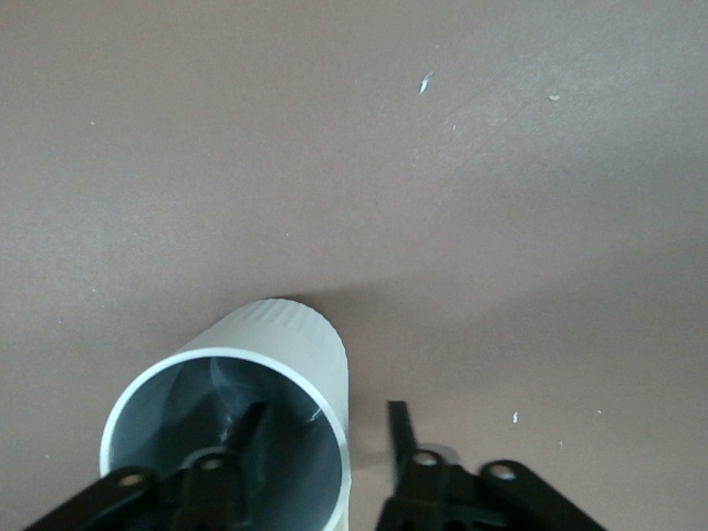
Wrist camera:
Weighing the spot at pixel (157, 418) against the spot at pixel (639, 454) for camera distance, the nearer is the spot at pixel (157, 418).
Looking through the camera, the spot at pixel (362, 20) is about 8.1 in away.
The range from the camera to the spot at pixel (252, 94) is 8.2 in.
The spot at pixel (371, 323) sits 8.9 in from the camera.
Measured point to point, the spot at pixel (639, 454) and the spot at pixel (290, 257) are 8.6 in apart.
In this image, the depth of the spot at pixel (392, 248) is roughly 8.7 in.
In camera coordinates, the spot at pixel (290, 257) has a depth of 8.6 in.
